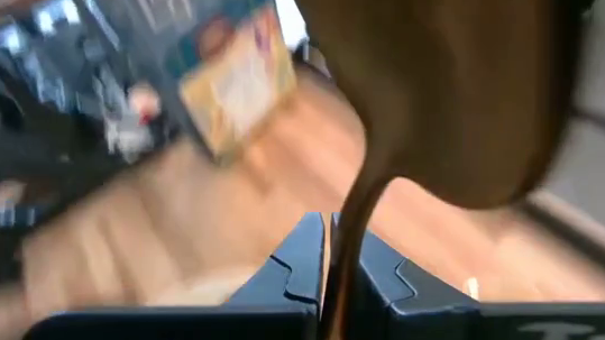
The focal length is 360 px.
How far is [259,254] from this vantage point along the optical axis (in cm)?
46.7

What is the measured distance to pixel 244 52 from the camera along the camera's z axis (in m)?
0.508

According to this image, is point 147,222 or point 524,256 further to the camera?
point 147,222

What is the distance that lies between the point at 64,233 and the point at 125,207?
0.320ft

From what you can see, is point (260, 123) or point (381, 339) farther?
point (260, 123)

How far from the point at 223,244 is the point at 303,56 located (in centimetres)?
37.8

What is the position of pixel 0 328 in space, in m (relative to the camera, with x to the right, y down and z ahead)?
(-0.395, 0.207, 0.472)

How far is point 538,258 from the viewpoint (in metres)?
0.403

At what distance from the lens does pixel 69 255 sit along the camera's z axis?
0.520 meters

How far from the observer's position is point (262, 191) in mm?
524

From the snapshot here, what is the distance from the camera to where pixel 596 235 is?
0.397 metres

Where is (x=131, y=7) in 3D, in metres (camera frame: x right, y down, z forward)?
(-0.168, -0.160, 0.358)

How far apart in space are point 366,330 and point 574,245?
441mm

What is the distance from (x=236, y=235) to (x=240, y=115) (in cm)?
17.7

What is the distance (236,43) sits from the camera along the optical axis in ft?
1.613

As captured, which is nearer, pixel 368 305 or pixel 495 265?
pixel 368 305

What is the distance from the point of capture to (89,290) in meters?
0.480
